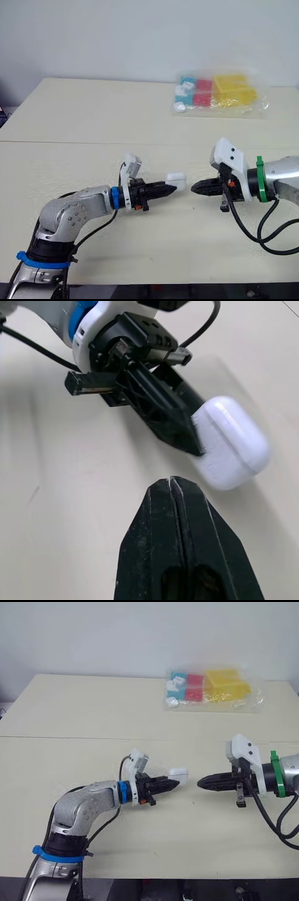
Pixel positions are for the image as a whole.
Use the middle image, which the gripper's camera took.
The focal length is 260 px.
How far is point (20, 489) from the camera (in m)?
0.241
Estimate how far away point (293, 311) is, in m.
0.329
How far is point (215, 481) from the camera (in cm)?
14.4
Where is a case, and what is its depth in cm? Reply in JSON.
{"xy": [229, 442], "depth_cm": 13.7}
